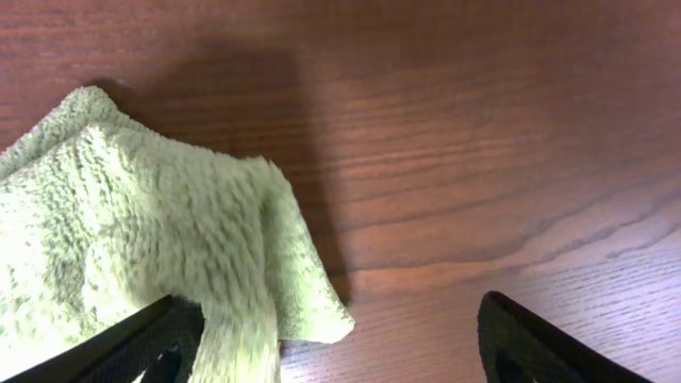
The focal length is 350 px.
Query: From the camera's point of view, which is nearer: pixel (436, 26) or pixel (636, 280)?
Result: pixel (436, 26)
Query: Tell me the distance between the camera and pixel (530, 298).
Result: 22.8 cm
Query: Which object lies further away from the lens, pixel (677, 238) or pixel (186, 332)?
Result: pixel (677, 238)
Query: Work out whether pixel (623, 216) or pixel (30, 294) is the more distant one.
Result: pixel (623, 216)
Query: Estimate, in the real 3D scene, the distance from pixel (436, 26) to pixel (677, 238).
Result: 22.7 cm
Query: What is the true 3D distance from pixel (636, 280) to pixel (186, 332)?
Result: 29.3 cm
